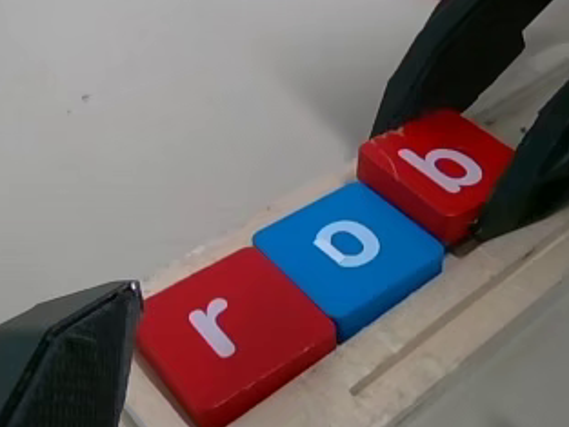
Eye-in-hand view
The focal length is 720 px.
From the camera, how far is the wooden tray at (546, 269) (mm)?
152 mm.
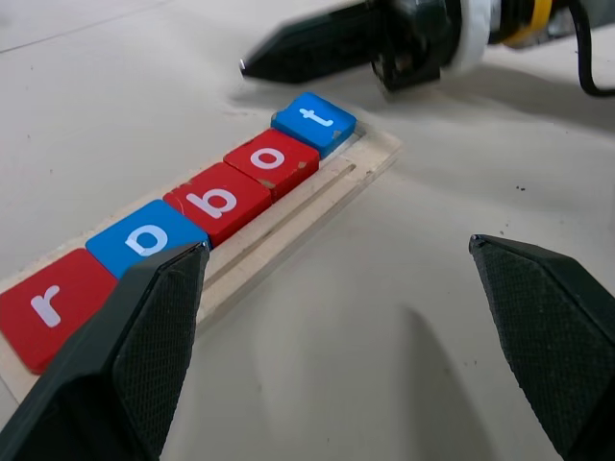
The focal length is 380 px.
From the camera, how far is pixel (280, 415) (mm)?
101 mm.
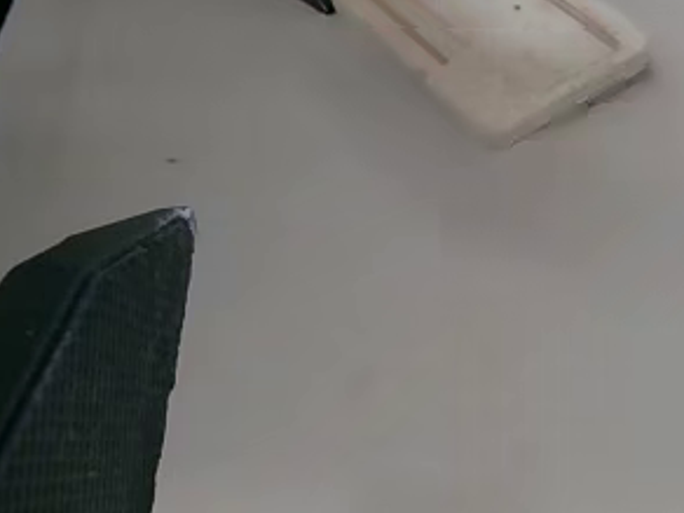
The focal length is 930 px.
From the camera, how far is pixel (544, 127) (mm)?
230 mm.
